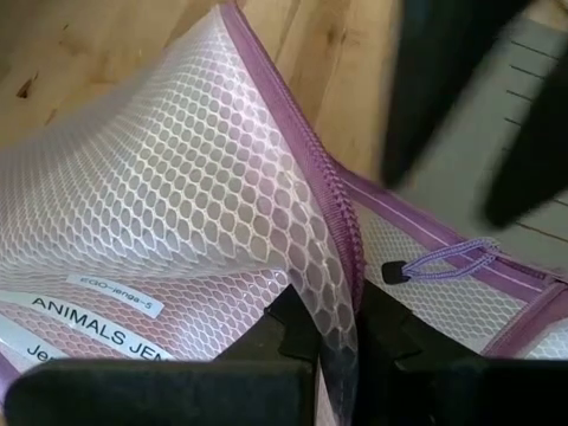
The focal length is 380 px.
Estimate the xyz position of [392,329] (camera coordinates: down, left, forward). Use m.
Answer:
(0.021, -0.019, 0.067)

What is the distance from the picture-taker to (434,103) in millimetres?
100

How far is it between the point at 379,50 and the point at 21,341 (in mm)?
329

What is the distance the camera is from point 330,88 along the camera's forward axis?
1.022 feet

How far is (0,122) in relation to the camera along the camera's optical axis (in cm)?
25.8

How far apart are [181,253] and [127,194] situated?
0.03 meters

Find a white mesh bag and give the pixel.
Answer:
(179, 201)

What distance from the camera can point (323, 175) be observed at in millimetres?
90

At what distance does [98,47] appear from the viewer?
0.29 metres

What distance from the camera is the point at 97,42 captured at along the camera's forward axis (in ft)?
0.97

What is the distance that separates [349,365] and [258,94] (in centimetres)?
7.0

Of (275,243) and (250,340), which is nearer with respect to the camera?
(250,340)

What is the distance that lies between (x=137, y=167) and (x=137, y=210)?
0.01 metres

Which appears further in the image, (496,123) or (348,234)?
(496,123)

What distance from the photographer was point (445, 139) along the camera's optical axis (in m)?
0.31

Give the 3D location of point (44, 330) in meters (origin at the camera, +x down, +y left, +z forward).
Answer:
(0.052, 0.107, 0.169)

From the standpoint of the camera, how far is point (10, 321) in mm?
172
